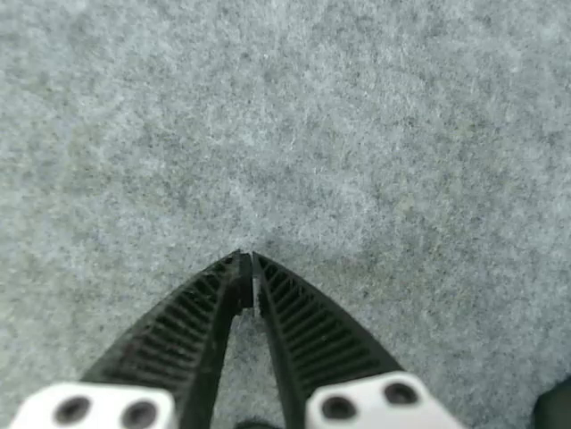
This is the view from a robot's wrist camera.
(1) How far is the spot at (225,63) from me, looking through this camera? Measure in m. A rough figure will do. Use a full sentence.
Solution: The spot at (225,63) has a depth from the camera of 0.15 m.
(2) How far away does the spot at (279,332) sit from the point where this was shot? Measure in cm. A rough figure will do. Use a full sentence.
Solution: From where the picture was taken, the spot at (279,332) is about 10 cm away.
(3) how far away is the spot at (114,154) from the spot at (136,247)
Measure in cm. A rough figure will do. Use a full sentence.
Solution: Going straight from the spot at (136,247) to the spot at (114,154) covers 3 cm.
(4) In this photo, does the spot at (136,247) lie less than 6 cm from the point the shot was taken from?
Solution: No
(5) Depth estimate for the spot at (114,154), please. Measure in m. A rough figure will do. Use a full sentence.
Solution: Measured from the camera, the spot at (114,154) is 0.14 m away.
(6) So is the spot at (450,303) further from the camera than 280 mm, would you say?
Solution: No
